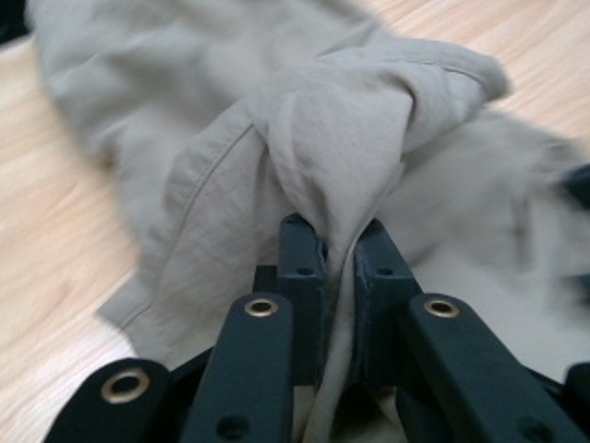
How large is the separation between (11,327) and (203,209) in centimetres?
12.5

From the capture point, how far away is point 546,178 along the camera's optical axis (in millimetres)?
214

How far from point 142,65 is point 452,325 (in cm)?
24.1

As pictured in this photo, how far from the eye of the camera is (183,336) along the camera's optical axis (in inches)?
7.13

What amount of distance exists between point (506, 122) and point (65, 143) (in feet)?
0.889

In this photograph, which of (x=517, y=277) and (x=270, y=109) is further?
(x=517, y=277)

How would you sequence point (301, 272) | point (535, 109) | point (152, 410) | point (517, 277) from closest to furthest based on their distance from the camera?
point (152, 410), point (301, 272), point (517, 277), point (535, 109)

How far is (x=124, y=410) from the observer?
0.176 ft

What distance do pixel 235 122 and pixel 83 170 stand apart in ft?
0.470

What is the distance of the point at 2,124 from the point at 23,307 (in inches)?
5.73

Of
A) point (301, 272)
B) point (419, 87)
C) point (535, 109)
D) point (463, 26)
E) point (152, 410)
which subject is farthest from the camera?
point (463, 26)

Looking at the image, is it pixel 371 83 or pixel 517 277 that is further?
pixel 517 277

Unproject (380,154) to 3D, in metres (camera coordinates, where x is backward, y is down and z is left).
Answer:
(-0.116, -0.019, -0.025)

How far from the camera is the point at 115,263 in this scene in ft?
0.671

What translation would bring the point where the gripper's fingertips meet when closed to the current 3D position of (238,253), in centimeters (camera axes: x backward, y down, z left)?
(-4.0, 0.5, 2.9)

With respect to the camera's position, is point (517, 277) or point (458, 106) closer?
point (458, 106)

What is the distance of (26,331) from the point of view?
0.617ft

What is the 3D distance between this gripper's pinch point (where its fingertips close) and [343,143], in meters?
0.032

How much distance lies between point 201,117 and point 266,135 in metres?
0.126

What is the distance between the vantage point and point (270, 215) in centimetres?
14.3

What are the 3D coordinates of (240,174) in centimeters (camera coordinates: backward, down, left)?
(-13.8, -1.6, 1.9)

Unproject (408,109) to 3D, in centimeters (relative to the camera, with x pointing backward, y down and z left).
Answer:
(-12.7, -3.5, -3.6)

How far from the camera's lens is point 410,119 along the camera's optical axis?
13.3 cm

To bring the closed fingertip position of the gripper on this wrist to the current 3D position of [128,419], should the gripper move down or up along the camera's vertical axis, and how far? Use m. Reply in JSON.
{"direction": "down", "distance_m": 0.019}

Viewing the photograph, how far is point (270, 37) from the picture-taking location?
0.274 meters

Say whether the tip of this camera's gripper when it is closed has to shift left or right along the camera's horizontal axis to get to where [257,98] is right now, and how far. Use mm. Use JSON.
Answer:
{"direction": "left", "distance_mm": 21}

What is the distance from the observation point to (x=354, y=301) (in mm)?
96
